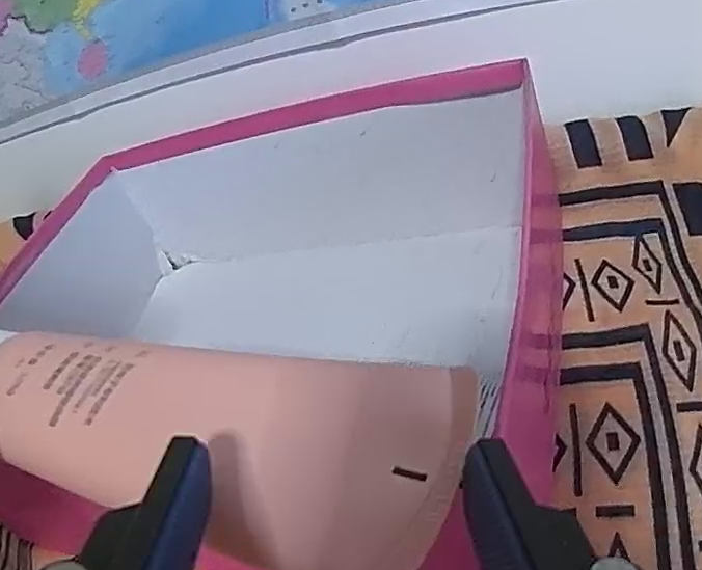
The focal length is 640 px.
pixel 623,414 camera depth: 25.4 cm
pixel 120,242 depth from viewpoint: 41.9 cm
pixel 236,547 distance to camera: 12.5 cm
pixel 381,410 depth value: 12.5 cm
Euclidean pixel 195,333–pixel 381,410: 29.0 cm
